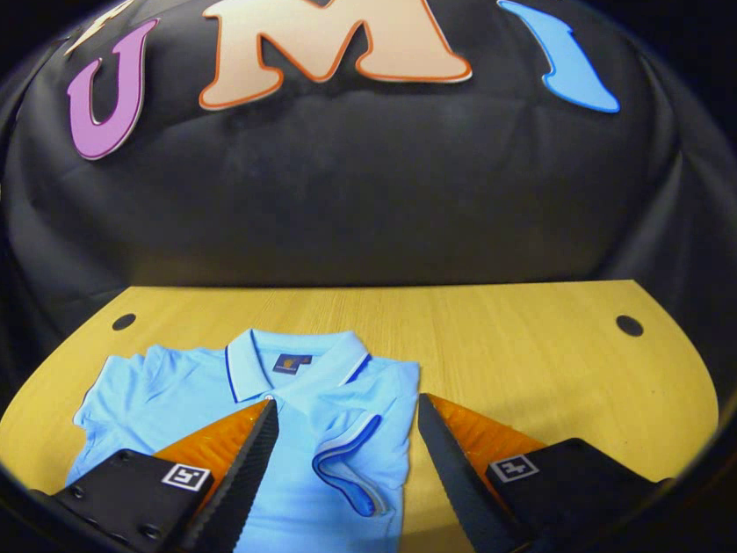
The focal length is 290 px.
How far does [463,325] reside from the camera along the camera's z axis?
34.6 centimetres

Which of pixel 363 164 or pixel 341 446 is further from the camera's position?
pixel 363 164

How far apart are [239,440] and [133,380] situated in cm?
30.0

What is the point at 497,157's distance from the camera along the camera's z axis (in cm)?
31.3

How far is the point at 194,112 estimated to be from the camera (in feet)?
0.876

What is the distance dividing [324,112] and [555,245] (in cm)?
40.4

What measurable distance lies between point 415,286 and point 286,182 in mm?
261

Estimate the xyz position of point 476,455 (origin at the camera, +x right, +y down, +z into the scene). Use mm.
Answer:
(42, 75, 79)

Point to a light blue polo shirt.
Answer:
(276,505)

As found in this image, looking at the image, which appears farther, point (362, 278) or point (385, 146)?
point (362, 278)

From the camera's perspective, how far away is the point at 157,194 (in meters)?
0.345

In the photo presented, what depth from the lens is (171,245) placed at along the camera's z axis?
408mm

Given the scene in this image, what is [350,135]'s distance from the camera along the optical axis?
12.11 inches

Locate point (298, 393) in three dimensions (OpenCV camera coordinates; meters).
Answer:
(-0.069, 0.134, 0.254)

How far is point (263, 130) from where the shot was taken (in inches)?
11.76

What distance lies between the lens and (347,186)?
0.348 metres

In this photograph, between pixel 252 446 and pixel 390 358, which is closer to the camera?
pixel 252 446

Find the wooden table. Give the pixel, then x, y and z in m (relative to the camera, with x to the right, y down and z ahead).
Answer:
[531,356], at (0.194, 0.104, 0.279)

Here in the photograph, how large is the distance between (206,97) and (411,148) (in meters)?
0.290
